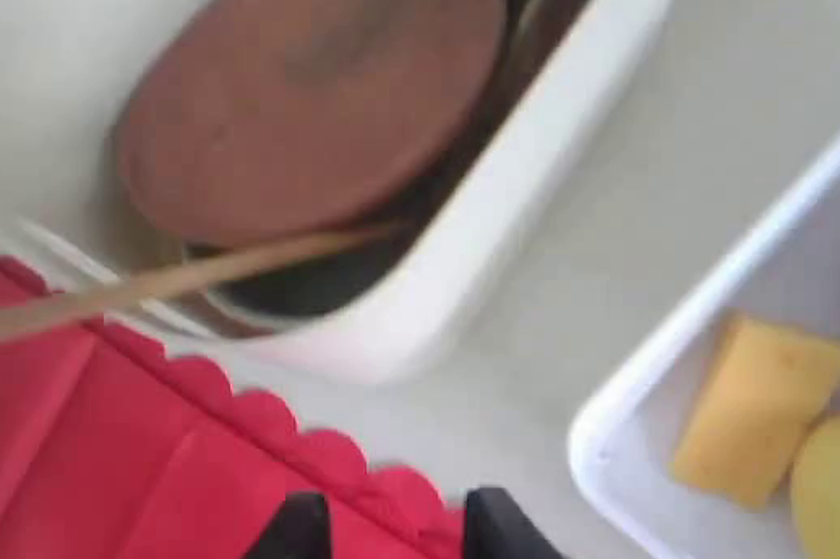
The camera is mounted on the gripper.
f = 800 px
### When packing items in order from the camera's right side to its left side, would the gripper be packed after the chopstick at pixel x=115, y=302?
No.

### Should the operator aim the camera further left or right to frame the chopstick at pixel x=115, y=302 in the middle?
Left.

